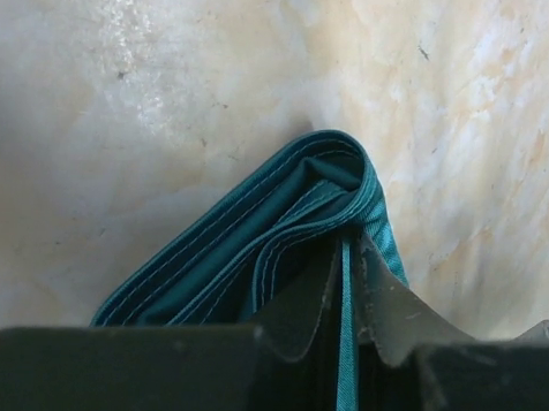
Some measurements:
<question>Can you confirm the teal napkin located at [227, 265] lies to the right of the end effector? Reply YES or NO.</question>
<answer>NO</answer>
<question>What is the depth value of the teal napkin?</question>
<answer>12.2cm</answer>
